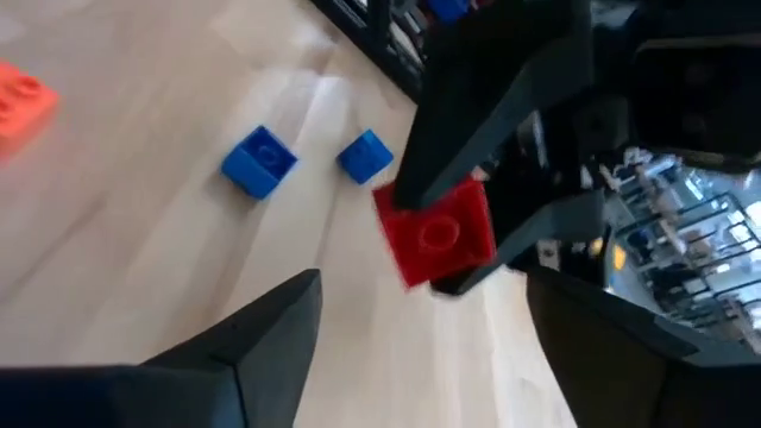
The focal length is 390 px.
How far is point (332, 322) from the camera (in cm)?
23.1
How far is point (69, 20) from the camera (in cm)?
19.8
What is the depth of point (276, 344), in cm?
7.5
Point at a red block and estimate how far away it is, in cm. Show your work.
Pixel: (436, 232)
Endpoints: (387, 238), (489, 209)
Apparent size = √((489 - 387)² + (238 - 209)²) = 106 px
Physical size ≈ 3.3 cm
Depth = focal length · physical size / apparent size = 390 · 3.3 / 106 = 12.1 cm
